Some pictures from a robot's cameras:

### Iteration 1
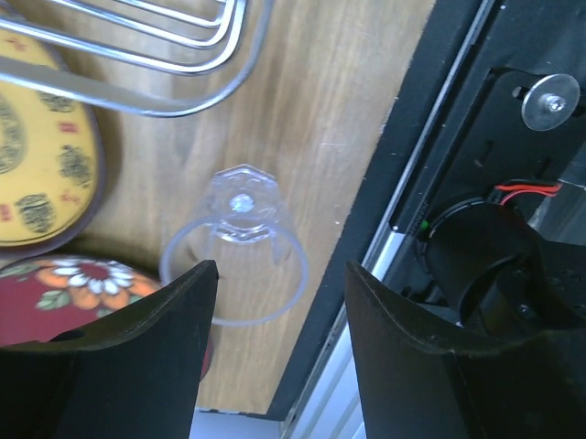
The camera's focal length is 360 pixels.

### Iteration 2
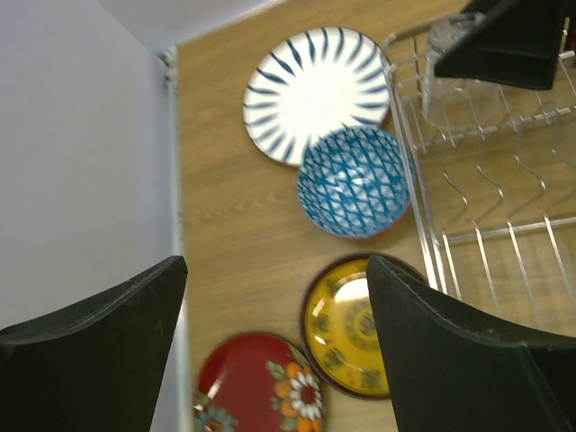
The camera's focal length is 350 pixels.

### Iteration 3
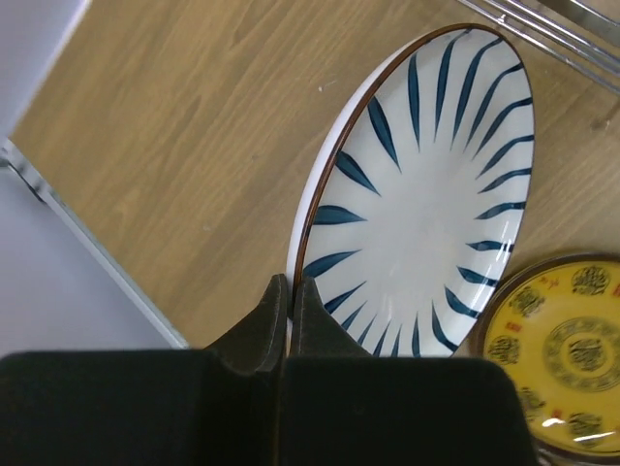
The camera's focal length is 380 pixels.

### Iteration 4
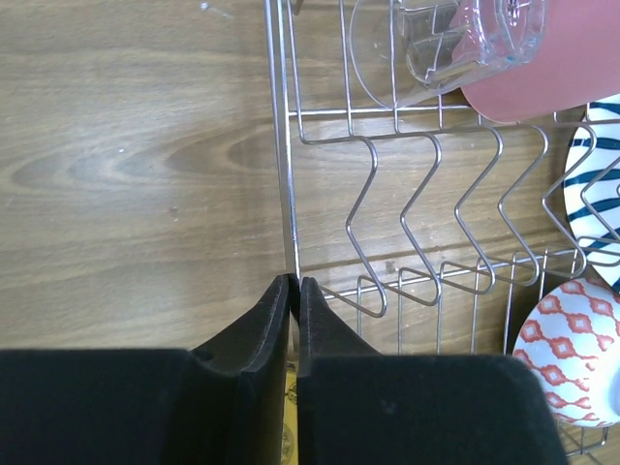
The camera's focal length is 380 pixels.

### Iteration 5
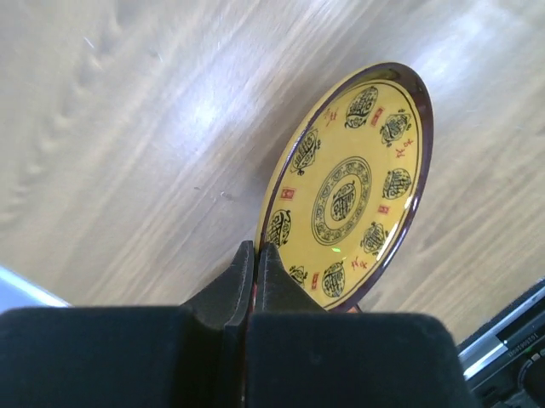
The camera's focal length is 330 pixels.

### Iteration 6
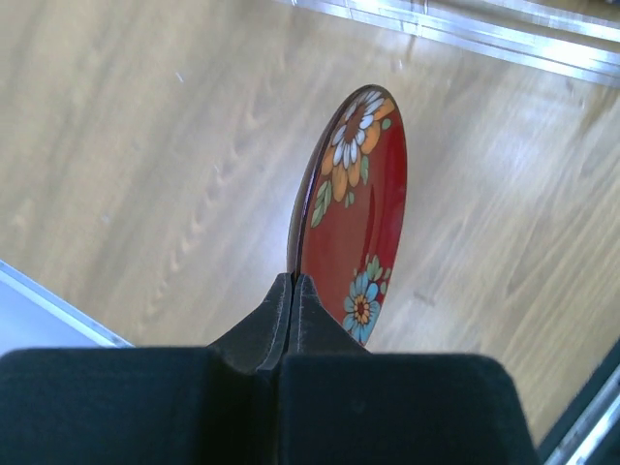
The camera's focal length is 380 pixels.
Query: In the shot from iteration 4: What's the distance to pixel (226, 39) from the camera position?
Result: Around 8.4 inches.
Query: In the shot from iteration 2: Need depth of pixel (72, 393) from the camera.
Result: Around 2.9 inches.
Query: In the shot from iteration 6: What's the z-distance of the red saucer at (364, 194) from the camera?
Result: Around 8.6 inches.
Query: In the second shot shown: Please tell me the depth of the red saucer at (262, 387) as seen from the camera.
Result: Around 15.7 inches.
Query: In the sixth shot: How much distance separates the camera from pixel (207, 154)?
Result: Around 14.2 inches.
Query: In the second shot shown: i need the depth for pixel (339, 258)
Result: Around 15.7 inches.
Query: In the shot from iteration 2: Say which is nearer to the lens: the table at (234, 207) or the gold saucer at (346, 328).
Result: The gold saucer.
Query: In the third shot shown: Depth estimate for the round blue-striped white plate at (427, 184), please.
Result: Around 7.7 inches.
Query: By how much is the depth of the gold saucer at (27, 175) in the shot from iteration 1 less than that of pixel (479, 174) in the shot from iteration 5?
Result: 2.4 inches.
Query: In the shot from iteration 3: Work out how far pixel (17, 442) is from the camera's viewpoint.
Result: Around 1.2 inches.
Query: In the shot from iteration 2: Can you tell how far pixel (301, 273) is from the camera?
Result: Around 16.7 inches.
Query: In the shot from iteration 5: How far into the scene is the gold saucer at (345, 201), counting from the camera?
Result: Around 7.7 inches.
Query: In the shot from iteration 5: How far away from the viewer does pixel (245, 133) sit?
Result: Around 9.7 inches.
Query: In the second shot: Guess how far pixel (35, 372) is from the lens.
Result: Around 2.5 inches.
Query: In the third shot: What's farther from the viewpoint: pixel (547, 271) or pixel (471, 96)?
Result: Pixel (547, 271).
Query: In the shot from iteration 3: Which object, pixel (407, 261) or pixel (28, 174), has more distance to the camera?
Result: Pixel (28, 174).
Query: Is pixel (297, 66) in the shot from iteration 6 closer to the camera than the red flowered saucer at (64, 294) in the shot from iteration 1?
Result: No.
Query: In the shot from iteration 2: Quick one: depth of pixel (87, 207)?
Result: Around 16.2 inches.
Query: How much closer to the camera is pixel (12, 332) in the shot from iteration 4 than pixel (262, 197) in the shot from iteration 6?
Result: 5.8 inches.
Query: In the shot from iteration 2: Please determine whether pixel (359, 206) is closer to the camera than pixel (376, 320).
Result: No.
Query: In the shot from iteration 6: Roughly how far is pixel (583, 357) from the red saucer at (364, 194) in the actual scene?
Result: Around 11.3 inches.
